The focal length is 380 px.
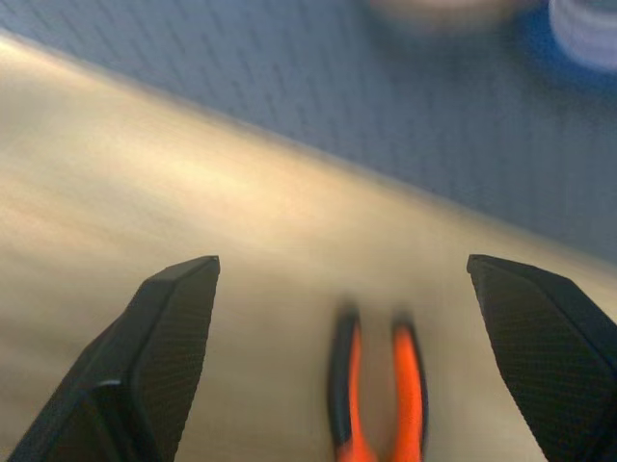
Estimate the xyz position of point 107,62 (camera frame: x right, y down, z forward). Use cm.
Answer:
(-13.7, -11.8, 26.3)

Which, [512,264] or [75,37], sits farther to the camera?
[75,37]

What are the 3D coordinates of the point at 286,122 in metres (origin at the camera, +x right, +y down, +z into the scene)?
(-0.012, -0.078, 0.276)

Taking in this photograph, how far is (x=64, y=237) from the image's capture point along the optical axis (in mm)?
207

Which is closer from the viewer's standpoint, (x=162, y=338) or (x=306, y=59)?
(x=162, y=338)

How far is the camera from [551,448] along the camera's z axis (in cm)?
6.9

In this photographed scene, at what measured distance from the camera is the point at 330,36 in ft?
0.732

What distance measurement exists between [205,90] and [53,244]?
0.140 meters

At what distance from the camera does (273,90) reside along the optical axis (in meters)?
0.259

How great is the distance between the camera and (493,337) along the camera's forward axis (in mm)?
92

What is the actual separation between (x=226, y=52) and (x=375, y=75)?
96 millimetres

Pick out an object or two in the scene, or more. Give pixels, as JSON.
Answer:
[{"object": "orange-and-black pliers", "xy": [409, 397]}]

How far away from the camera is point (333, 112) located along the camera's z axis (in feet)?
0.862

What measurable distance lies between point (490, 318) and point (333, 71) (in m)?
0.193

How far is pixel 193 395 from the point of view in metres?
0.080

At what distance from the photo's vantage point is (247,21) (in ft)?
0.737

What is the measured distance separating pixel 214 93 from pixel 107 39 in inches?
2.98

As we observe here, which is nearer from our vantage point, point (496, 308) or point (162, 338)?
point (162, 338)
